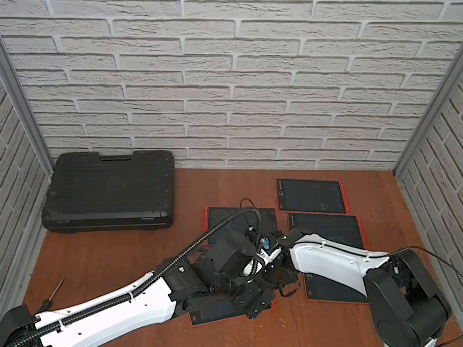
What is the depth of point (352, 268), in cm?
56.4
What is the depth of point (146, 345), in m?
0.864
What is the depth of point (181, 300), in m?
0.531
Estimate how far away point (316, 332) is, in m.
0.895
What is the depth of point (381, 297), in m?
0.503
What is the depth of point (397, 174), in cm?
124.8
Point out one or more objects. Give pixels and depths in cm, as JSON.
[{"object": "red tablet", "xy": [312, 195], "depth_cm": 116.1}, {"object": "red tablet", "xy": [245, 232], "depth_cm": 81.8}, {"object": "black plastic tool case", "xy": [86, 191], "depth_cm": 106.9}]
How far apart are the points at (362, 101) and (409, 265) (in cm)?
69.4
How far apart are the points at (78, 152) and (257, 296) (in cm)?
82.4
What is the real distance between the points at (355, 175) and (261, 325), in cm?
63.9
